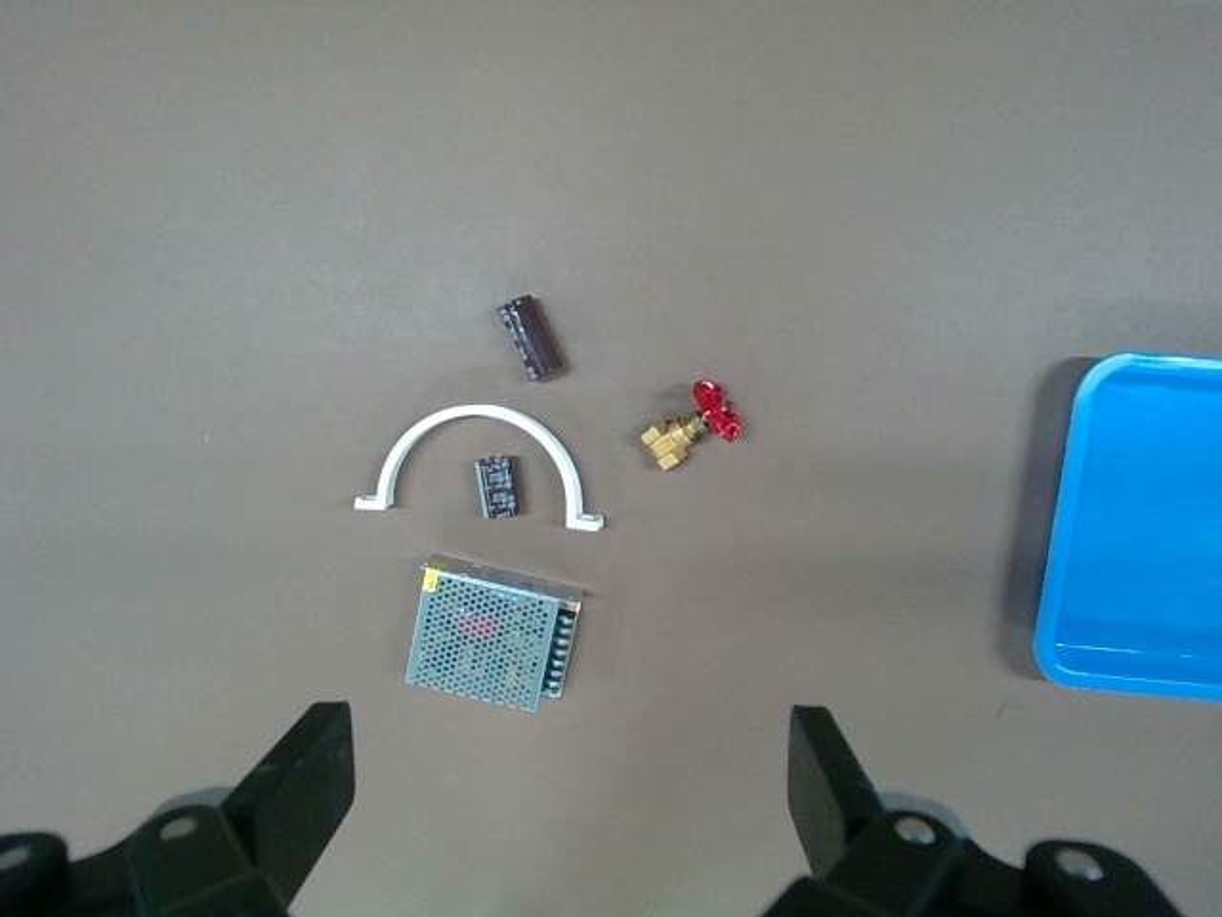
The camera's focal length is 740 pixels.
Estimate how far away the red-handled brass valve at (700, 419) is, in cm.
56.3
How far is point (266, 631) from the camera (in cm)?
63.5
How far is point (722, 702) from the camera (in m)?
0.626
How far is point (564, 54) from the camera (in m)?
0.560
